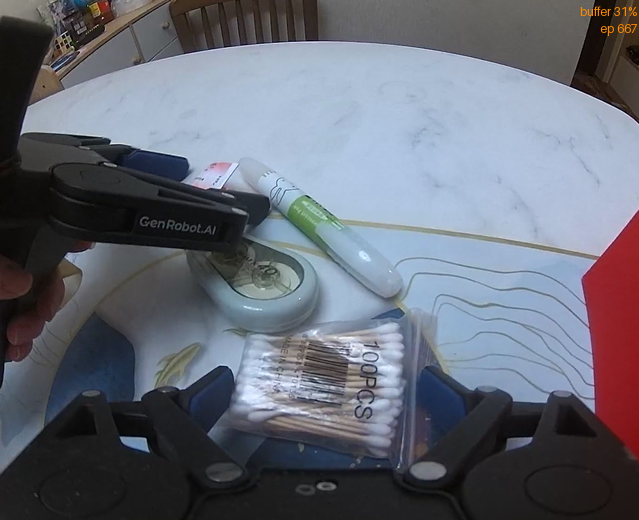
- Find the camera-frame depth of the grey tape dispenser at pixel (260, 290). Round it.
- 16 cm
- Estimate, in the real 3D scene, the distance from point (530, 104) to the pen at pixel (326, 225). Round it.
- 28 cm
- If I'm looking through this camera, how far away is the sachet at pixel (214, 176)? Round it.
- 21 cm
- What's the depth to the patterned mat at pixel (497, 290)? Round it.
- 18 cm
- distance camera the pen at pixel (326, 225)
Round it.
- 19 cm
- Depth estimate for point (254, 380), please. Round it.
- 14 cm
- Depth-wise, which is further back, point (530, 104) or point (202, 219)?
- point (530, 104)
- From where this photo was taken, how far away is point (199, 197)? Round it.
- 15 cm
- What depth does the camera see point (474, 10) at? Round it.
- 75 cm
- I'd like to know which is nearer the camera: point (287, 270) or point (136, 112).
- point (287, 270)
